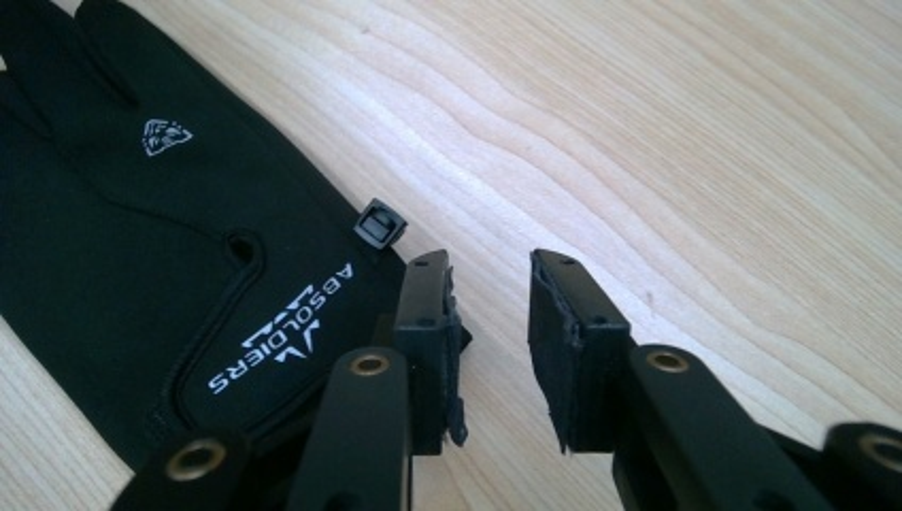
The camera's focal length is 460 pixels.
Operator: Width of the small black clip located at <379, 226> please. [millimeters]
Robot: I'd put it at 14 mm.
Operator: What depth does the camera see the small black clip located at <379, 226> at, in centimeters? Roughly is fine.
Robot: I'd estimate 15 cm.
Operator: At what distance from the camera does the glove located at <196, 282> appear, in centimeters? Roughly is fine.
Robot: Approximately 14 cm.
